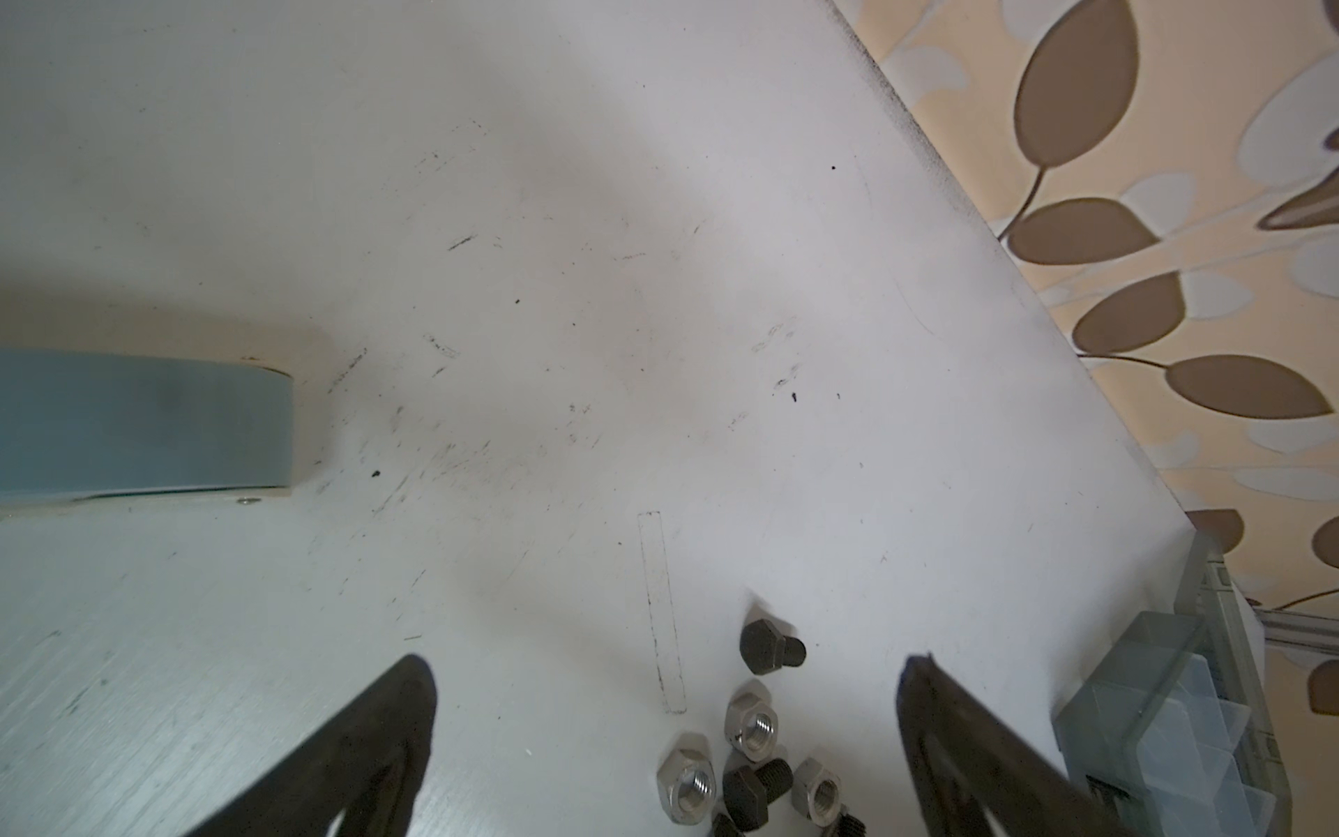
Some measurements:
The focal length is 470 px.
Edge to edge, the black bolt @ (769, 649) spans 1.2 inches.
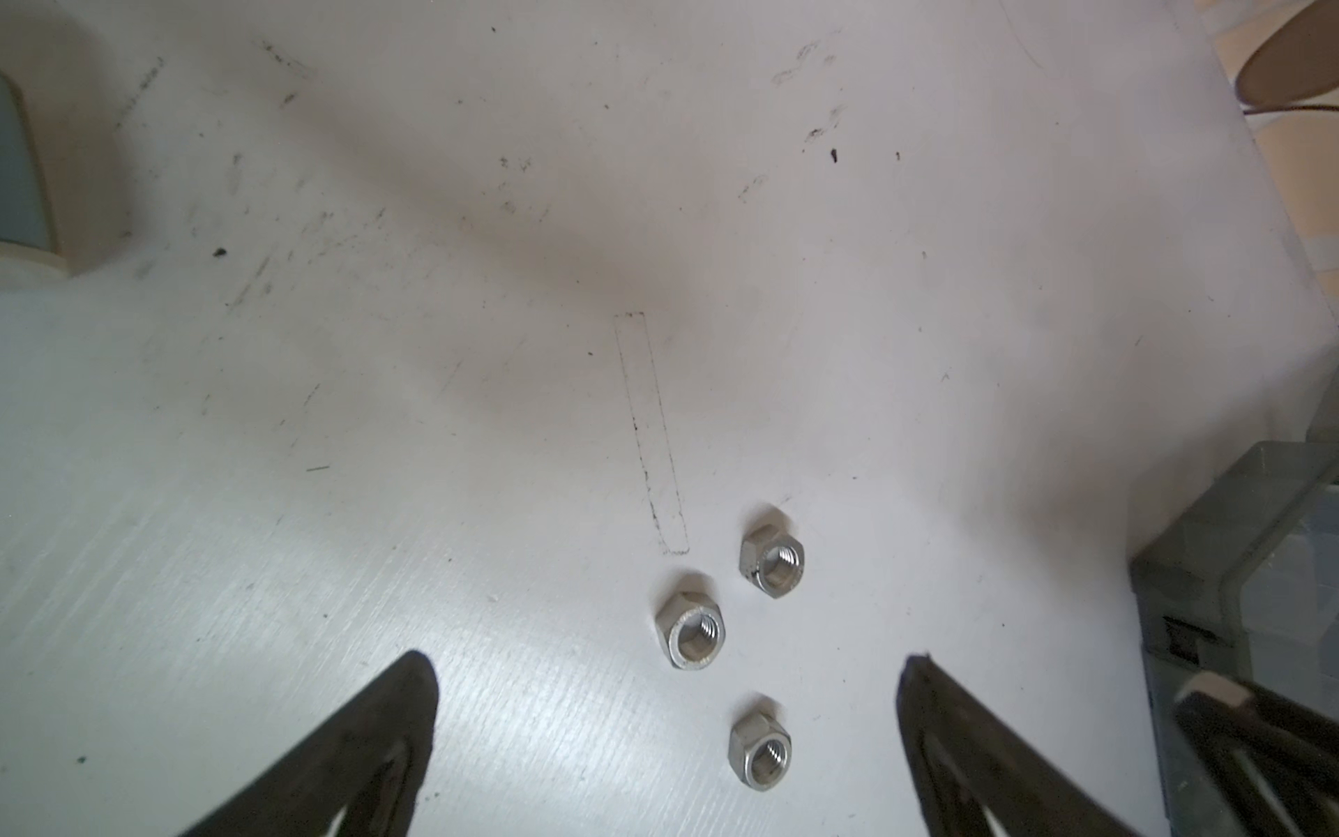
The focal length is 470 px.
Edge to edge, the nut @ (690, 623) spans 1.0 inches.
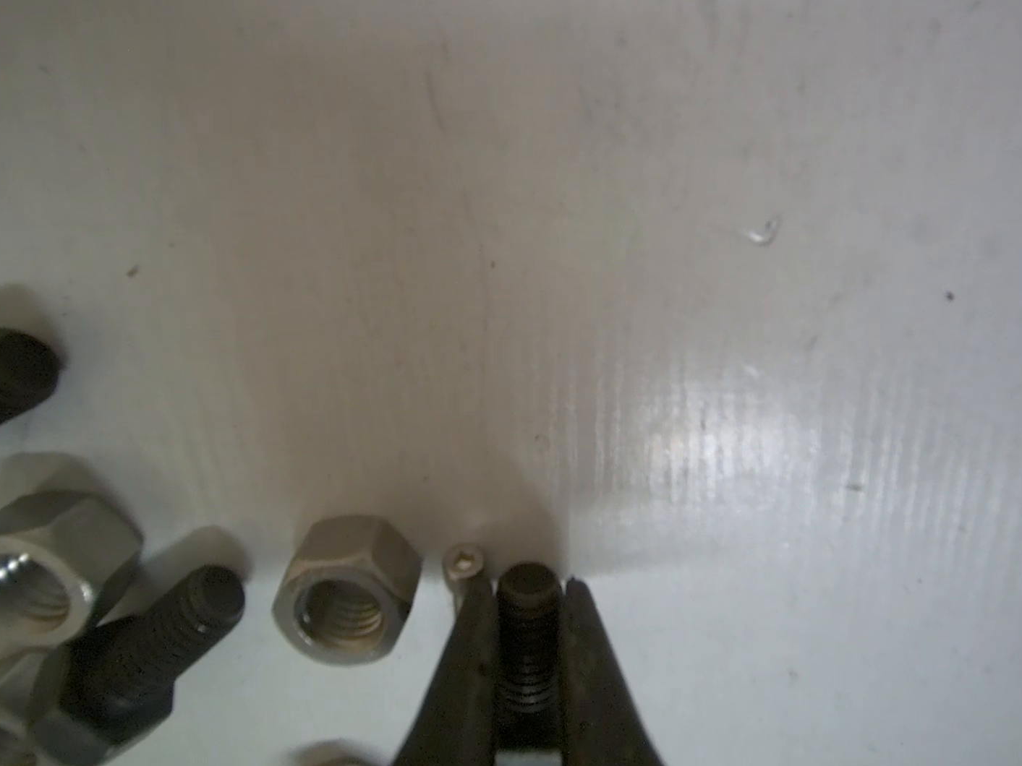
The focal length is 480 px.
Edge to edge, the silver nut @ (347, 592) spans 0.9 inches.
